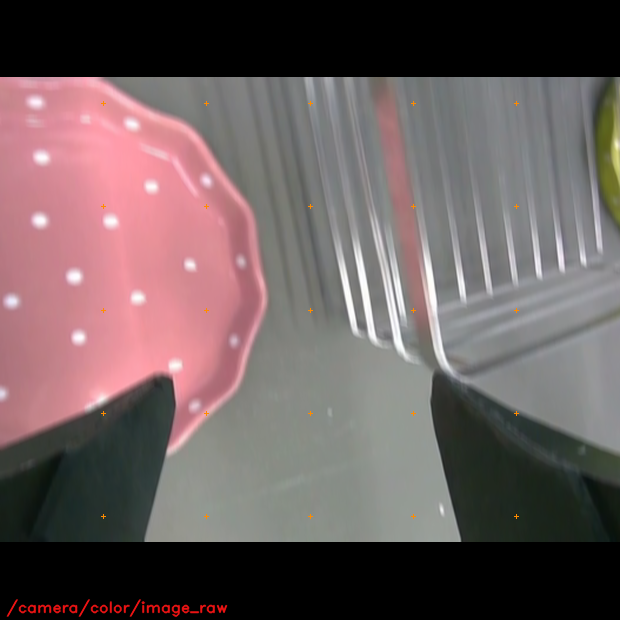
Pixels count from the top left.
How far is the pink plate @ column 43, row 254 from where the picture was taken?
around 23.0cm

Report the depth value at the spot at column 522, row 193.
around 40.5cm

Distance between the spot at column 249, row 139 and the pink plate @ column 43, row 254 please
around 13.6cm

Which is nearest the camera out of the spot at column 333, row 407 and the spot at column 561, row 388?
the spot at column 333, row 407

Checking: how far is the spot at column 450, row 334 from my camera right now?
around 37.3cm

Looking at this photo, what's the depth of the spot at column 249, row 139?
around 28.5cm

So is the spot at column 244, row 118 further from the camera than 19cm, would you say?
yes

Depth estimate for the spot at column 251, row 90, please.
around 28.4cm

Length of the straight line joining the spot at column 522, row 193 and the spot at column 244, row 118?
around 25.6cm

